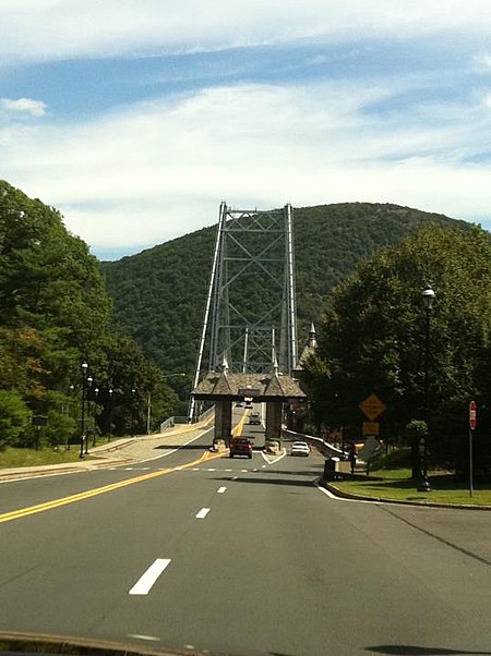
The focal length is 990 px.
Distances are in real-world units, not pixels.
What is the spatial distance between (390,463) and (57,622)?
44146mm

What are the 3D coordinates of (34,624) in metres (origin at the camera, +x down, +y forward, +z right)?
(2.45, 8.19, -1.74)

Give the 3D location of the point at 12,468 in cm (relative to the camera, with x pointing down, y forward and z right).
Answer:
(636, 4509, -1056)

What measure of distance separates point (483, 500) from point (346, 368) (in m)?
15.0

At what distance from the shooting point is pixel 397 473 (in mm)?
43938

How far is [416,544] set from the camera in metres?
16.2

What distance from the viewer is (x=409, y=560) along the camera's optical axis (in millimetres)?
14000

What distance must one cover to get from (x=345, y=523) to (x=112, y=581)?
31.6 feet

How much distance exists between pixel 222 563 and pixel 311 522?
24.2 feet

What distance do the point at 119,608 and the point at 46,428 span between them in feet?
185

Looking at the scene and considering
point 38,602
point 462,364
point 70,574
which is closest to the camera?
point 38,602

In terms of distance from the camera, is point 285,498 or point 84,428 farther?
point 84,428

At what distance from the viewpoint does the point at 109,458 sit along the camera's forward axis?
7050 cm

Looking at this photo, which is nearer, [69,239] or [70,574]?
[70,574]

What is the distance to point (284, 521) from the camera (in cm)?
1992

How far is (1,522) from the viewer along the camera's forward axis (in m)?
17.7

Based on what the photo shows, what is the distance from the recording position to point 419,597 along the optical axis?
10695mm

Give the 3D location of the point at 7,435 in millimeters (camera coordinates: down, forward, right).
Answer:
(5793, 53594, -12850)

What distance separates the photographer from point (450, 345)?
129 ft

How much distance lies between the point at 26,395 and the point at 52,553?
49654 mm

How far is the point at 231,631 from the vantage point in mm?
8359

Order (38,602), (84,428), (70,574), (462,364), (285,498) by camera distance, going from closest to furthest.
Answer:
(38,602), (70,574), (285,498), (462,364), (84,428)
